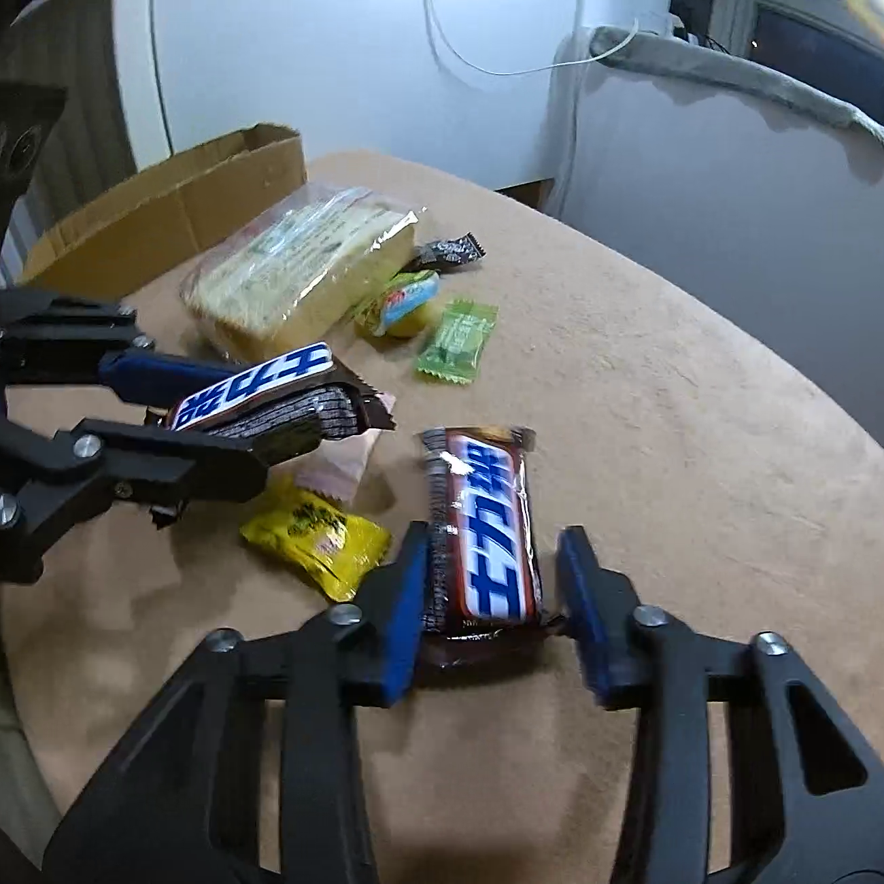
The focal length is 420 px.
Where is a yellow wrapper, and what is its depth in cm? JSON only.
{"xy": [336, 545], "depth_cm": 11.6}
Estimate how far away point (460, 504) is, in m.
0.11
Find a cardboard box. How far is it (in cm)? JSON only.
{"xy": [196, 198], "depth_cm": 20.6}
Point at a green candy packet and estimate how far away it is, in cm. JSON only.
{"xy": [453, 354], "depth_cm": 17.3}
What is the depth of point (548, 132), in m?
0.60
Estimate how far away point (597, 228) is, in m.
0.69
